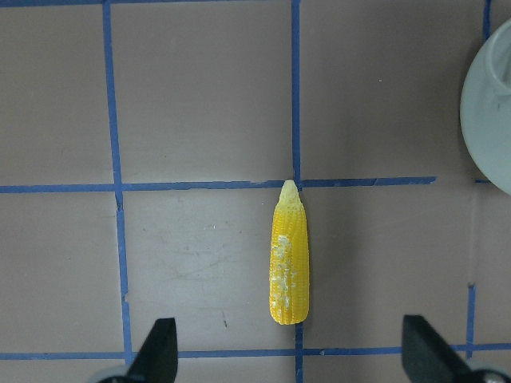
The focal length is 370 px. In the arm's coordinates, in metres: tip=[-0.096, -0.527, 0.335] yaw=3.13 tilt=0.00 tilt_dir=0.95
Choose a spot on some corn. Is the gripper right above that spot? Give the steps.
Corn: pixel (290, 242)
Where the gripper would land: (267, 208)
Error right in the picture ≈ 0.028 m
Error up in the picture ≈ -0.042 m
Picture right, in the arm's axes = (cos(yaw), sin(yaw)) = (cos(3.13), sin(3.13)) = (-1.000, 0.012)
Picture up, in the arm's axes = (-sin(yaw), cos(yaw)) = (-0.012, -1.000)
Move = error right × picture right + error up × picture up = 0.028 × (-1.000, 0.012) + (-0.042) × (-0.012, -1.000) = (-0.027, 0.042) m
Goal = tip + move = (-0.096, -0.527) + (-0.027, 0.042) = (-0.123, -0.485) m
Distance to move = √((-0.027)² + 0.042²) = 0.050 m
Lined up (within 0.02 m)? 0.050 ≥ 0.02, so no
